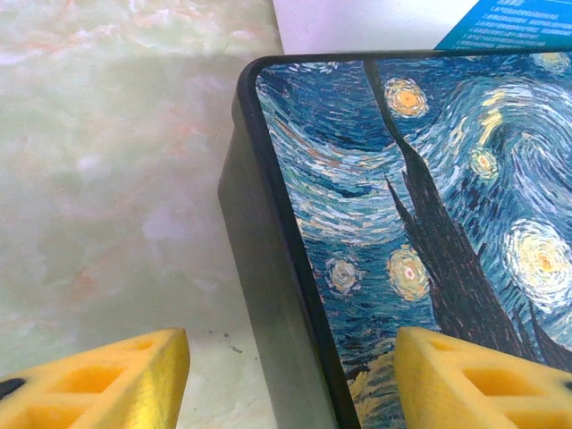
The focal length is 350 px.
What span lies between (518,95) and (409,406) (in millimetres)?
133

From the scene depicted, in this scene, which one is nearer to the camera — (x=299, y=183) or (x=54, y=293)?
(x=299, y=183)

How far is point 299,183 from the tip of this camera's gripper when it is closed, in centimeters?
4.0

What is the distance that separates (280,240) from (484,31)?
14.1cm

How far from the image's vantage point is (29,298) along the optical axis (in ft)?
0.486

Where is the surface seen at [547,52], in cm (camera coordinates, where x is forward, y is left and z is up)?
(16.3, -12.2, 7.6)

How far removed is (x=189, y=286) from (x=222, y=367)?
0.041 meters

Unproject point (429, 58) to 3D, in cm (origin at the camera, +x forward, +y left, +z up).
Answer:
(13.7, -5.6, 6.1)

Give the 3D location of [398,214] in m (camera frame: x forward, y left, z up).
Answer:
(0.109, -0.035, 0.000)

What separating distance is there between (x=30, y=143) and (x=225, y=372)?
0.144m

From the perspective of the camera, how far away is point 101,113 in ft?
0.599

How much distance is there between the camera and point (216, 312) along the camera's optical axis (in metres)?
0.167

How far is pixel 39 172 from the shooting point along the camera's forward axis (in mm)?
165

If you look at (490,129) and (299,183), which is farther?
(490,129)

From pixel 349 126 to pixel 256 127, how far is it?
0.103ft

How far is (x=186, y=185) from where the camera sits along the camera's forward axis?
0.600 feet

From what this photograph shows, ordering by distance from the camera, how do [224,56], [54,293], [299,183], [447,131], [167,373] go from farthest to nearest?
[224,56], [54,293], [447,131], [299,183], [167,373]

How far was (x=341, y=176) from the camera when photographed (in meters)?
0.108

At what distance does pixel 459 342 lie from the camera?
0.080 m

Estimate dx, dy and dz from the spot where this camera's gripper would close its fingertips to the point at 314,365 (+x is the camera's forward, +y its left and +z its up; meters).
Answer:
(-0.004, -0.006, -0.010)

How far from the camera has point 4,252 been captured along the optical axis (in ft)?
0.495

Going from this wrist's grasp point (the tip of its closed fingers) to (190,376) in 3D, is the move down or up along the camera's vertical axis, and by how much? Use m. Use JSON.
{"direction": "down", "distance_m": 0.043}

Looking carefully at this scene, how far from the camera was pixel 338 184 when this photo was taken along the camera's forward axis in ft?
0.351

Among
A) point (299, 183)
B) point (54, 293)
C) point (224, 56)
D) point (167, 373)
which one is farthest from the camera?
point (224, 56)

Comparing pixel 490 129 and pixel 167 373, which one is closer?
pixel 167 373

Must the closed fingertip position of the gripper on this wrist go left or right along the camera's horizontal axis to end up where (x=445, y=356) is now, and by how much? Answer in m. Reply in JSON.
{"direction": "right", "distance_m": 0.033}

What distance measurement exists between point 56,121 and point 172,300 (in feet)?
0.353
